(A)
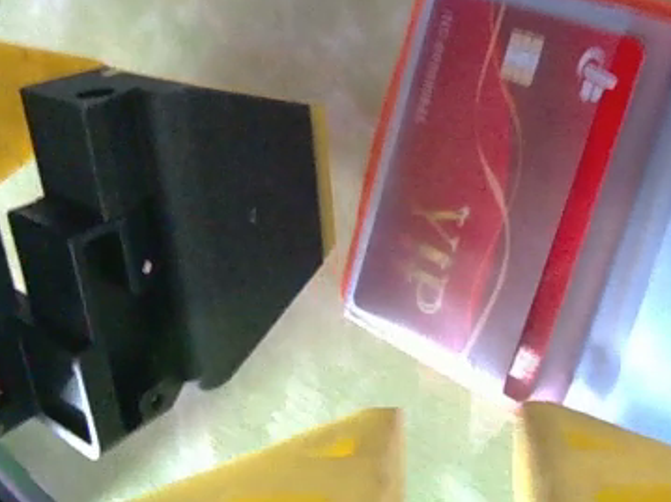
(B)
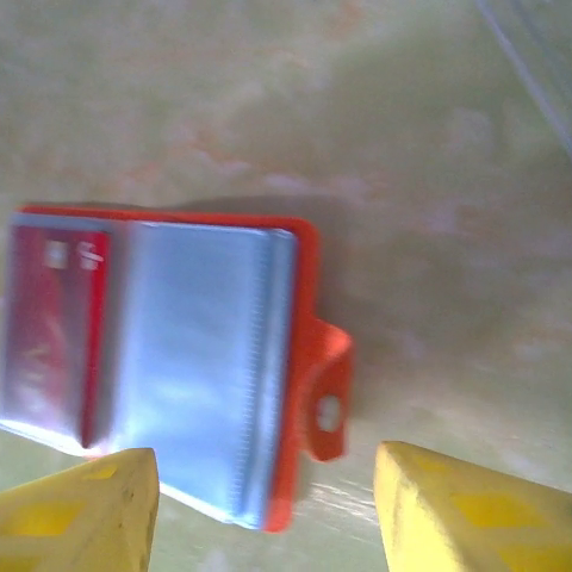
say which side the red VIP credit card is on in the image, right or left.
left

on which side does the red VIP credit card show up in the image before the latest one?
right

